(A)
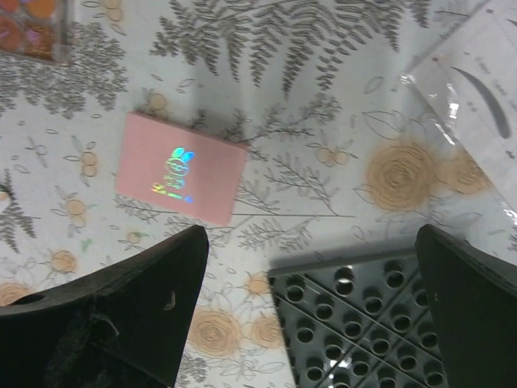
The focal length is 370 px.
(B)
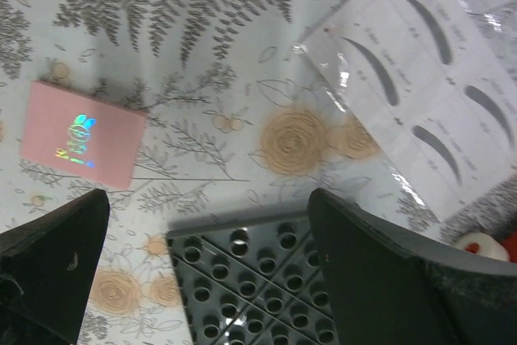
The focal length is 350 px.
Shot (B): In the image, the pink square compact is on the left.
